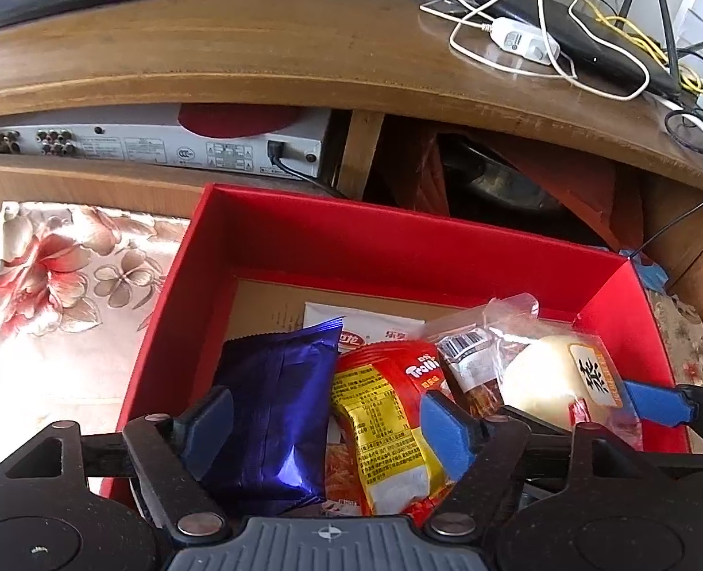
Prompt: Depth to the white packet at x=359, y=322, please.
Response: about 10.0 inches

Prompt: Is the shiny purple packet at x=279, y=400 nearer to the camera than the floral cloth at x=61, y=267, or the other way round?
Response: the shiny purple packet

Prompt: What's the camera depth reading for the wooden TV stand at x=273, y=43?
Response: about 9.1 inches

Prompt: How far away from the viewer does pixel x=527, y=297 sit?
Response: about 9.7 inches

